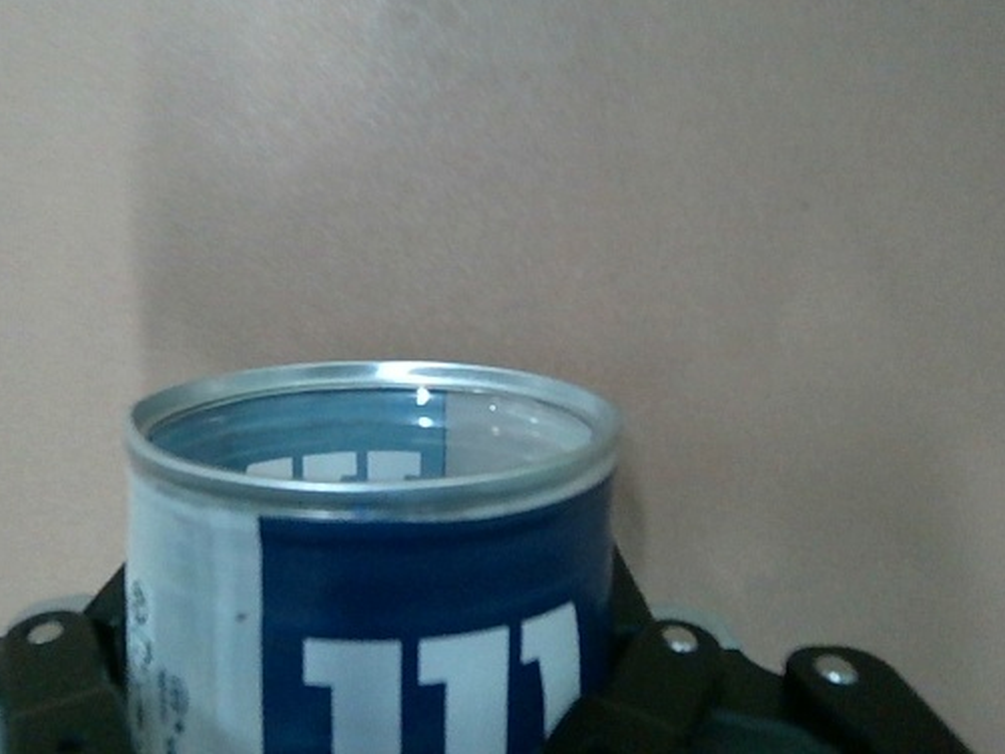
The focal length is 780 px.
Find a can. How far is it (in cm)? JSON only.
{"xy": [372, 542], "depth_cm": 8.6}
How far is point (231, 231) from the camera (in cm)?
17.2
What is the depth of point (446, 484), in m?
0.087
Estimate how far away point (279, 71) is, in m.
0.169
